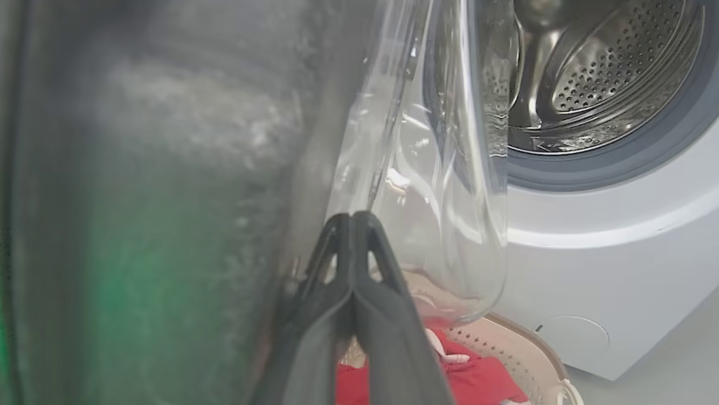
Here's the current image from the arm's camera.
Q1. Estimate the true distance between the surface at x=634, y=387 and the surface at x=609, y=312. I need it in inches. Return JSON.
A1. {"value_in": 9.1}

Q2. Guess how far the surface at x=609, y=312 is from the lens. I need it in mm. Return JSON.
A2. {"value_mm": 611}

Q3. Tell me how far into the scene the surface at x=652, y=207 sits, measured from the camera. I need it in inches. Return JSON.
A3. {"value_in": 20.5}

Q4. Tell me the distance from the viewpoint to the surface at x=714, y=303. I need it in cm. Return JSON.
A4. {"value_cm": 93.2}

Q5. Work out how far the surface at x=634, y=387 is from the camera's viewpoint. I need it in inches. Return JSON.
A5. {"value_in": 28.6}

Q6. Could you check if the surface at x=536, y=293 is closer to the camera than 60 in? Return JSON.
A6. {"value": true}

